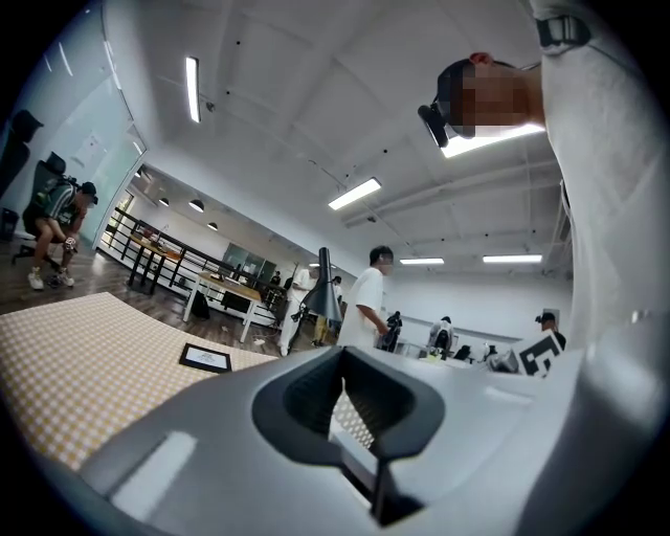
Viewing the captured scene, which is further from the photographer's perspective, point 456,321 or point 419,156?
point 456,321

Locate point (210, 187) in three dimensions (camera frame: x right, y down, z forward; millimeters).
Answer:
(-2736, -1694, 2654)

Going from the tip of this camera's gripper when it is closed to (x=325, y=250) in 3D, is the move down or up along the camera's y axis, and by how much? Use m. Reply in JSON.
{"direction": "up", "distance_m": 0.120}

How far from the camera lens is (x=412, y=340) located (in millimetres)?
4265

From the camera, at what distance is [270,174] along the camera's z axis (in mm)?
3424

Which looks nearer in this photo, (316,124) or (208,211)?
(316,124)

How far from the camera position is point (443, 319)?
307.9 cm

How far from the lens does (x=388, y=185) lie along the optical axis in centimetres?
290.0

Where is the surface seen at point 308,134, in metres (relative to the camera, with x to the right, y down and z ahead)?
(-0.550, -2.452, 2.405)

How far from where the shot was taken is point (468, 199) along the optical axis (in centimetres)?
227.4

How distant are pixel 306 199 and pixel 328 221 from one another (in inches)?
33.46

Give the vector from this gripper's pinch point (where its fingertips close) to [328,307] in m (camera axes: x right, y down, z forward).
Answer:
(-0.039, 0.078, 0.386)

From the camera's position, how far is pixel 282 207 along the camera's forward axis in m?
3.615

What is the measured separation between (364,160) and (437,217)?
1914 millimetres

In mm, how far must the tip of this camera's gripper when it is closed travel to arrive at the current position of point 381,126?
2901

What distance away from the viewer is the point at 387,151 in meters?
2.248

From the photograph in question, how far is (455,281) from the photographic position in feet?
13.275

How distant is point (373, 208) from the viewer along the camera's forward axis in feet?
12.008

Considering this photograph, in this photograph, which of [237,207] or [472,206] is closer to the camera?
[472,206]

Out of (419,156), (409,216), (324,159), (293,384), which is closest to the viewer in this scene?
(293,384)

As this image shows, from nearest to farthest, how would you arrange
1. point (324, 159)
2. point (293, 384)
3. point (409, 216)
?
point (293, 384)
point (324, 159)
point (409, 216)

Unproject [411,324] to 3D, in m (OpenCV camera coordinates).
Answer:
(2.308, 1.805, 4.506)

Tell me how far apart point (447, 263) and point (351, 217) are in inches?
124.19

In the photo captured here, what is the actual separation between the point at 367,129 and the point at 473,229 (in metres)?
2.920

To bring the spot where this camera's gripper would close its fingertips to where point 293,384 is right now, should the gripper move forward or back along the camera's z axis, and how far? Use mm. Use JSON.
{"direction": "back", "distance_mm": 58}

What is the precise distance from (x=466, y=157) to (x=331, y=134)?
88.14 inches

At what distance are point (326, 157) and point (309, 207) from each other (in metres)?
1.462
